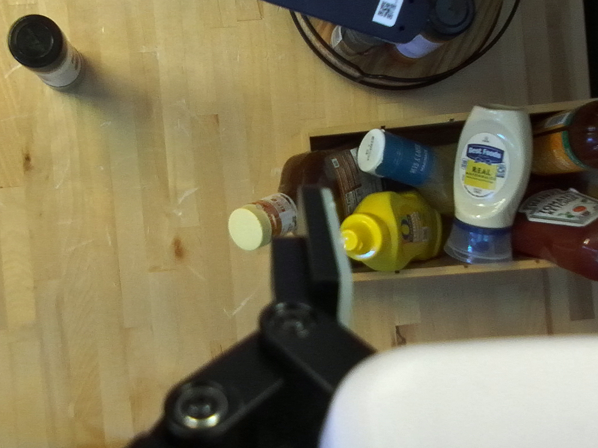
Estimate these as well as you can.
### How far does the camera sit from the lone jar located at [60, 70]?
Somewhere near 50.8 centimeters.

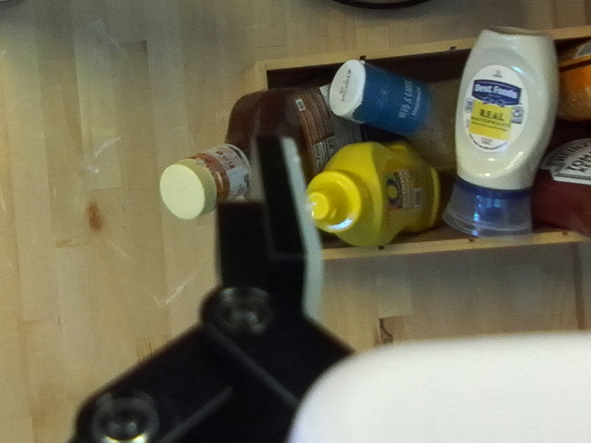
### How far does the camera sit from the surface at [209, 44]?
Somewhere near 61.5 centimeters.

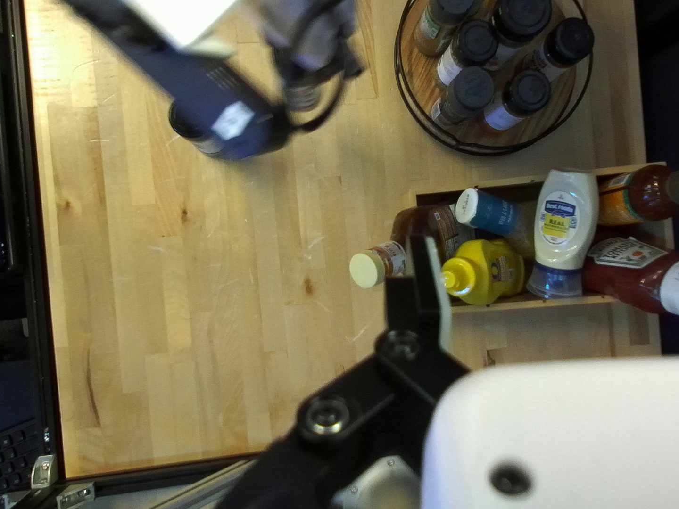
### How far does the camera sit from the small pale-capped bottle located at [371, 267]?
Somewhere near 45.7 centimeters.

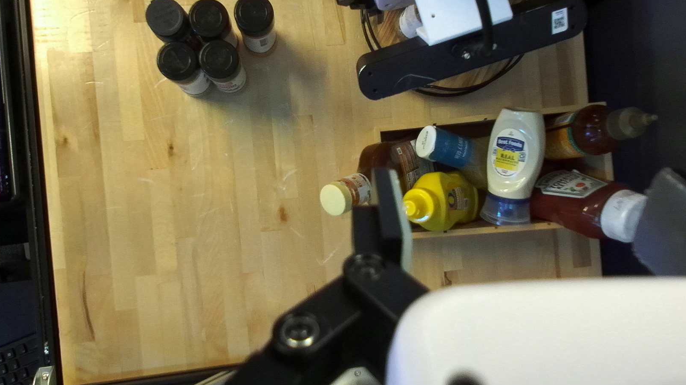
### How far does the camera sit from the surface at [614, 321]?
Somewhere near 8.1 centimeters.

